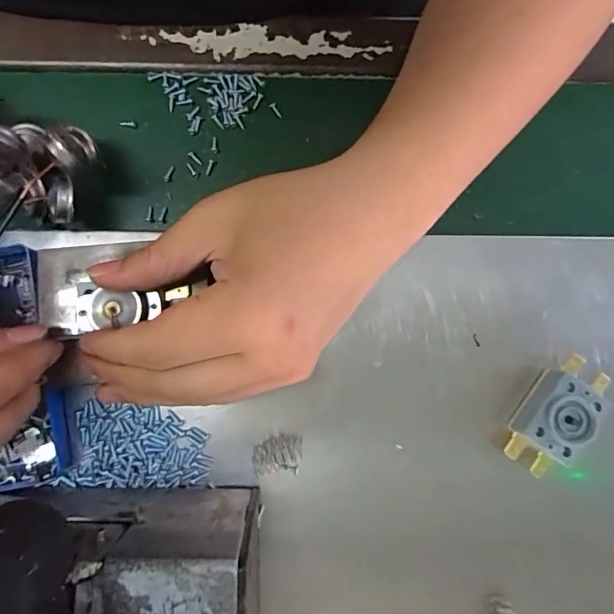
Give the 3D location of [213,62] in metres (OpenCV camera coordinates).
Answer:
(-0.056, -0.147, 0.265)

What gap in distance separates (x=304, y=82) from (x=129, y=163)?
11.5 cm

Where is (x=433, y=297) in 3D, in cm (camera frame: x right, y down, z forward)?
(6.6, -0.6, 24.6)

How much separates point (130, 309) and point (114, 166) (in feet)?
0.365

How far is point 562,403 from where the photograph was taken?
22.6cm

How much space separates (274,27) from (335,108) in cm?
6.2

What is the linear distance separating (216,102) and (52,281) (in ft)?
0.456

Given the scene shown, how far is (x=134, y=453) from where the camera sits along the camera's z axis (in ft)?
0.754

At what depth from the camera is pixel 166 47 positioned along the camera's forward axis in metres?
0.264

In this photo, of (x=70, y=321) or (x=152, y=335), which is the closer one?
(x=152, y=335)

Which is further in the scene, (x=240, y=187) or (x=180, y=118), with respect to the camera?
(x=180, y=118)

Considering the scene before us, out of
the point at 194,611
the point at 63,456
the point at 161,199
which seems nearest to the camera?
the point at 194,611

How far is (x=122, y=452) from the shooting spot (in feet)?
0.756

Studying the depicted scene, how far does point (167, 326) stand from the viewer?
0.558ft

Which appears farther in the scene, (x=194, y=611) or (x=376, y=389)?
(x=376, y=389)

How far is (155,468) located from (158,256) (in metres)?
0.108

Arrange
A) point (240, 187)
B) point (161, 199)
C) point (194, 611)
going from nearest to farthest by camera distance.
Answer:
point (194, 611) → point (240, 187) → point (161, 199)

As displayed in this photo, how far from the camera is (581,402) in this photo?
0.743 ft

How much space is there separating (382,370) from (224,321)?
0.116m

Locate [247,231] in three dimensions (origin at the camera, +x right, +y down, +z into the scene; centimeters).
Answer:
(-2.3, -3.0, 17.9)

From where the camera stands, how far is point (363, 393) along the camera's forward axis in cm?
26.2

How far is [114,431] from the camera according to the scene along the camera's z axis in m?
0.232

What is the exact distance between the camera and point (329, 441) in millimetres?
277
